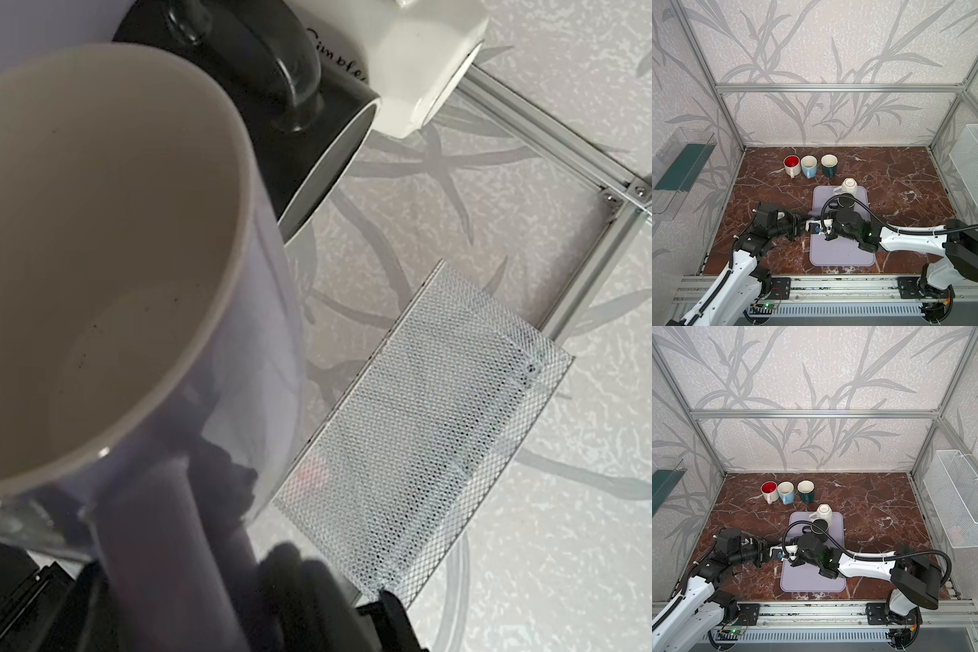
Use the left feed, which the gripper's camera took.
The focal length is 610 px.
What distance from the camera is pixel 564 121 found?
2.975 feet

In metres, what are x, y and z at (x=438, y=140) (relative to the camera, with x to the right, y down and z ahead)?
(0.155, -0.258, 0.922)

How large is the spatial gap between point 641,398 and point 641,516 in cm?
13.5

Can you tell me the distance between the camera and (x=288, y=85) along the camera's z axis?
0.20 metres

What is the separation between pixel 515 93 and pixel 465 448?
465mm

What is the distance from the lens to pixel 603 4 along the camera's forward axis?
71.4cm

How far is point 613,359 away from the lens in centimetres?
90.8

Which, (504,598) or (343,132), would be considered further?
(504,598)

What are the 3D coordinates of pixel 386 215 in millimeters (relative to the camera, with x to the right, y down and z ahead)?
(77, -150, 899)

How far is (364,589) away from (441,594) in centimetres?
12.6

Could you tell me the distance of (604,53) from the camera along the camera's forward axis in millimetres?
770

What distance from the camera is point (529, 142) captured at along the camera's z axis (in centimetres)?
92.7

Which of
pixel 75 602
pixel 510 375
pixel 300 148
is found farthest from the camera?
pixel 510 375

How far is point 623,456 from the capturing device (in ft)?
2.93

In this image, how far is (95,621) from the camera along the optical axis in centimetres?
8.0

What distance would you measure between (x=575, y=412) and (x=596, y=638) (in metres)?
0.24

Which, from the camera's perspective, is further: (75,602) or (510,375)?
(510,375)

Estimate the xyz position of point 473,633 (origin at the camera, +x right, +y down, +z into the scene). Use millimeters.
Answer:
(163, 340, 845)

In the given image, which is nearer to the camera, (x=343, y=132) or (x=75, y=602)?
(x=75, y=602)

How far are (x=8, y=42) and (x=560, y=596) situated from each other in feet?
2.85

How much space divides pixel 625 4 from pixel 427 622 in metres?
0.70

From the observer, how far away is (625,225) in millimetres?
905

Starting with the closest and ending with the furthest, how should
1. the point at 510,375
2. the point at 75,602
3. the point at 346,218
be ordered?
1. the point at 75,602
2. the point at 510,375
3. the point at 346,218
